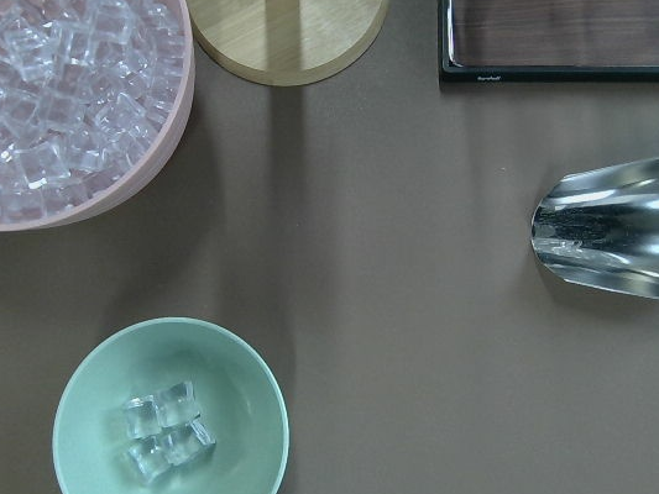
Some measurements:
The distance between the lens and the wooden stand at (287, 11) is 0.406 m.
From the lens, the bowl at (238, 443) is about 0.382 m away.
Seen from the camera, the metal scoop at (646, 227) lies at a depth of 0.364 m.
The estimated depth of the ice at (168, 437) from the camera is 0.377 m.
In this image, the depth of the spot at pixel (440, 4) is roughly 0.409 m.
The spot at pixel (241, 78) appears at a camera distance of 0.412 m.
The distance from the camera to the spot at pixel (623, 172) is 0.371 m.
